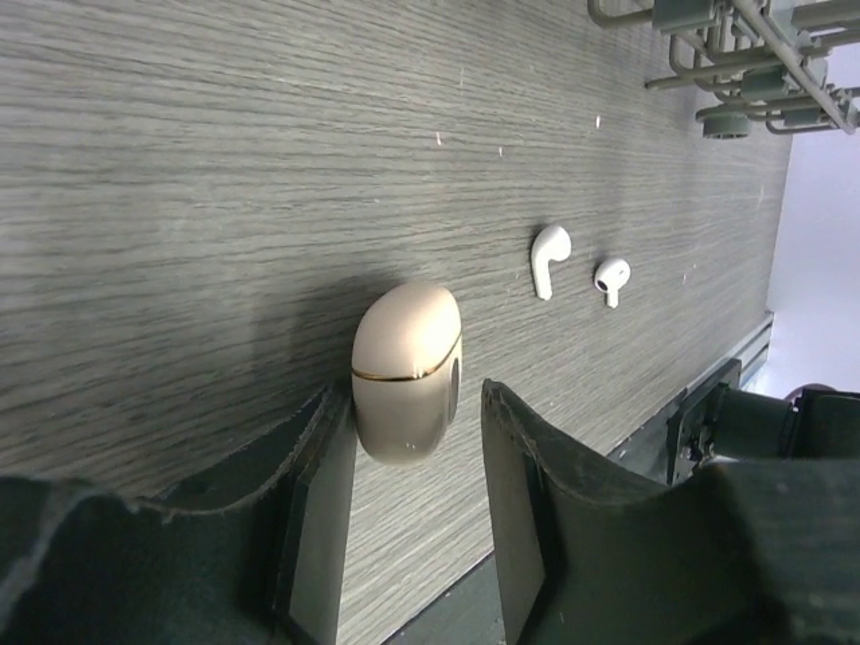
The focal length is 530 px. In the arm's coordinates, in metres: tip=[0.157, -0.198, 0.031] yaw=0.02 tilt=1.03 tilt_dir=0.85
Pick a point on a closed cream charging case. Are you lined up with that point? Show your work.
Closed cream charging case: at (409, 370)
Spot straight below the gripper: (419, 389)
Gap right in the image ≈ -0.019 m
Gap up in the image ≈ 0.012 m
Image right, in the arm's axes = (cos(yaw), sin(yaw)) = (cos(0.02), sin(0.02)) = (1.000, 0.020)
Image up, in the arm's axes = (-sin(yaw), cos(yaw)) = (-0.020, 1.000)
Move = gap right × image right + gap up × image up = -0.019 × (1.000, 0.020) + 0.012 × (-0.020, 1.000) = (-0.019, 0.012) m
New position = tip + move = (0.157, -0.198) + (-0.019, 0.012) = (0.138, -0.186) m
Distance to move = √((-0.019)² + 0.012²) = 0.022 m
Lined up (within 0.02 m)? 0.022 ≥ 0.02, so no
